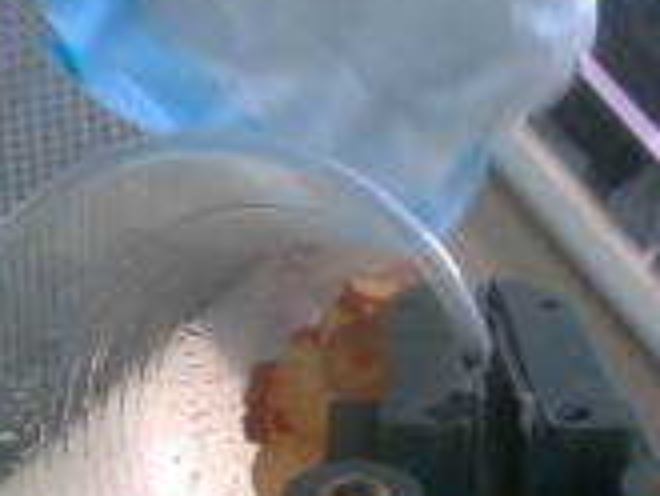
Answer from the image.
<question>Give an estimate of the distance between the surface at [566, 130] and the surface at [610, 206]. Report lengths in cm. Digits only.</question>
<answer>19.4</answer>
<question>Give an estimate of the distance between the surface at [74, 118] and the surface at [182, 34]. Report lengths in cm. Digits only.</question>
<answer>4.2</answer>
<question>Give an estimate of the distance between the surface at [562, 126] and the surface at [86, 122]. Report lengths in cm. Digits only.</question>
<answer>171.6</answer>
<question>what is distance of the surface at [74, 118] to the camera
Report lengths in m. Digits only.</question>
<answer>0.207</answer>
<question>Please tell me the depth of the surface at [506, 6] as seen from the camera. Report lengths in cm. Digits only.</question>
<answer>18.2</answer>
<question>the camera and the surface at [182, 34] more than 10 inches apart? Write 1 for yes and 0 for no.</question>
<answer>0</answer>
